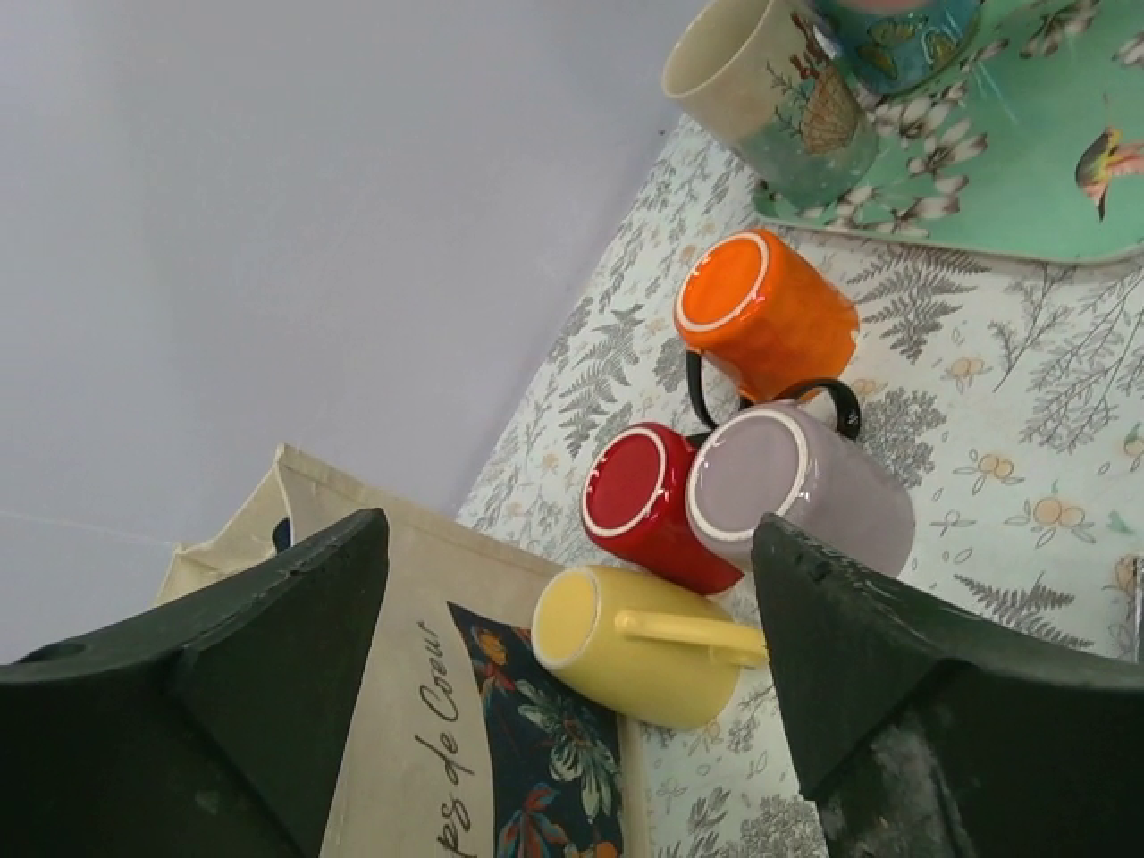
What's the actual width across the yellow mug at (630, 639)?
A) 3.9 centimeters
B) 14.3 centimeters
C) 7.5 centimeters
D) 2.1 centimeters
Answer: C
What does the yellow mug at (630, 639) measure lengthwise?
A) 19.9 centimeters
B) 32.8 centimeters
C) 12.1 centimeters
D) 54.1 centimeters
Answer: C
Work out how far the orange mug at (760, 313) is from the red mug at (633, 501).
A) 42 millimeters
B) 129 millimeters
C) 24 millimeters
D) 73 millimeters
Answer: B
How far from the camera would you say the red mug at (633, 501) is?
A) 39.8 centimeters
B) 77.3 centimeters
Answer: A
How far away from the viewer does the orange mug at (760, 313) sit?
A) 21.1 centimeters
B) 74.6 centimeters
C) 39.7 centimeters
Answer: C
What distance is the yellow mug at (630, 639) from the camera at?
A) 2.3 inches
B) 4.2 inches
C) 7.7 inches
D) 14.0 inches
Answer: D
